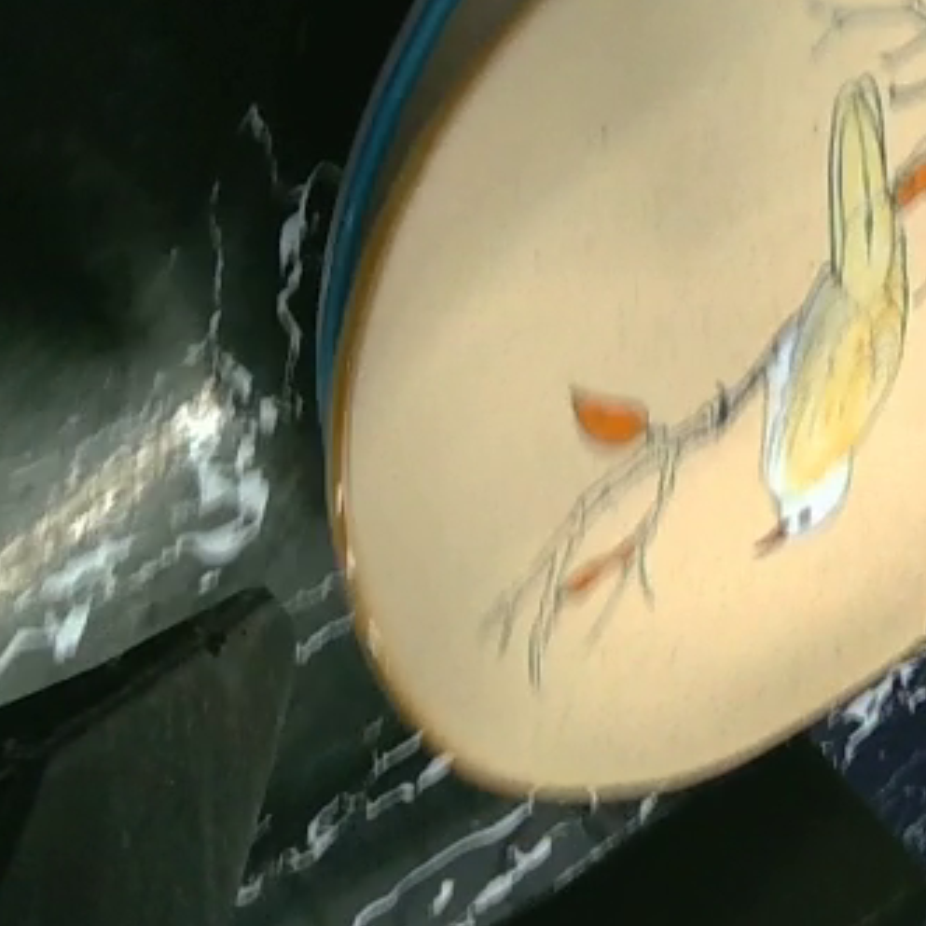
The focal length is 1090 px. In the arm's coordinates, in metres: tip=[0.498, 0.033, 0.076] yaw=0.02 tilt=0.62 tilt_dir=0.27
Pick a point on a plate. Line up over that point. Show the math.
Plate: pixel (787, 174)
Going straight down, the gripper lands at: (508, 487)
Offset right in the image ≈ 0.053 m
Offset up in the image ≈ 0.036 m
Image right, in the arm's axes = (cos(yaw), sin(yaw)) = (cos(0.02), sin(0.02)) = (1.000, 0.020)
Image up, in the arm's axes = (-sin(yaw), cos(yaw)) = (-0.020, 1.000)
Move = offset right × image right + offset up × image up = 0.053 × (1.000, 0.020) + 0.036 × (-0.020, 1.000) = (0.052, 0.037) m
Goal = tip + move = (0.498, 0.033) + (0.052, 0.037) = (0.550, 0.070) m
Length of the move = √(0.052² + 0.037²) = 0.064 m
Lined up already (within 0.02 m)? 0.064 ≥ 0.02, so no
